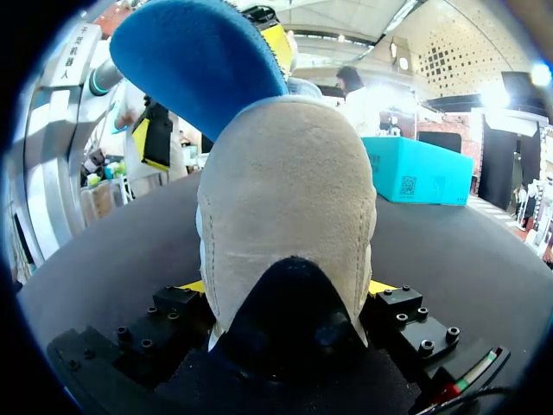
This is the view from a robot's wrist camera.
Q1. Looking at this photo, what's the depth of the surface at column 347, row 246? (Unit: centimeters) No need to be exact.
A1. Roughly 6 cm.

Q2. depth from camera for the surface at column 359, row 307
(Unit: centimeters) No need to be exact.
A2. Estimated at 7 cm.

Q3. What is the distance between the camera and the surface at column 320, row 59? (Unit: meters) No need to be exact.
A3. About 4.60 m.

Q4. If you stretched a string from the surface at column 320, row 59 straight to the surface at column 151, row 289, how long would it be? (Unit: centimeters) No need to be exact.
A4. My estimate is 714 cm.

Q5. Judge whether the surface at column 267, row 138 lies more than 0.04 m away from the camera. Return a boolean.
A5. true

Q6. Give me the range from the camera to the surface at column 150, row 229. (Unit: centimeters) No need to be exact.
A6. Roughly 22 cm from the viewpoint.

